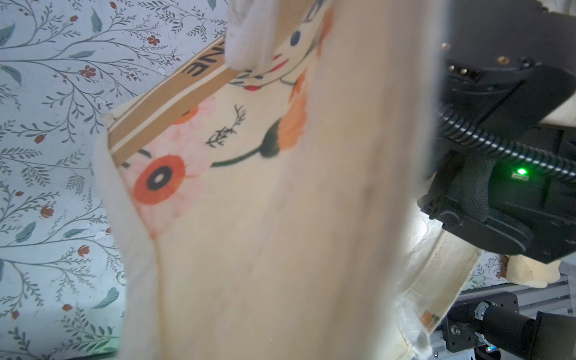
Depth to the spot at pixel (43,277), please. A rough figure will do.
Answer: 22 centimetres.
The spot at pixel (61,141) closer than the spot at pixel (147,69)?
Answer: Yes.
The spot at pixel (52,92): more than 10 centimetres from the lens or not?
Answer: Yes.
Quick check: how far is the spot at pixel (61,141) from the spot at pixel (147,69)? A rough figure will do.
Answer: 13 centimetres.
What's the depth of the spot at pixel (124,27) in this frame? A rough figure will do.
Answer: 28 centimetres.
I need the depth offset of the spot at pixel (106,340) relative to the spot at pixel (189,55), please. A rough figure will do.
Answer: -7 centimetres.
